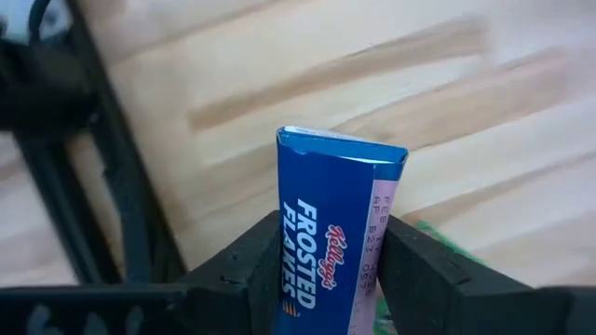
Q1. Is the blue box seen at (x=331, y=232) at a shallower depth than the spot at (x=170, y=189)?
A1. Yes

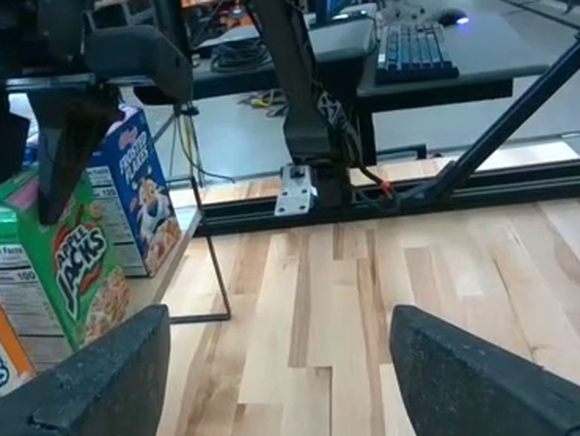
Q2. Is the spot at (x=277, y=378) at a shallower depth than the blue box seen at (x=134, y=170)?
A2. No

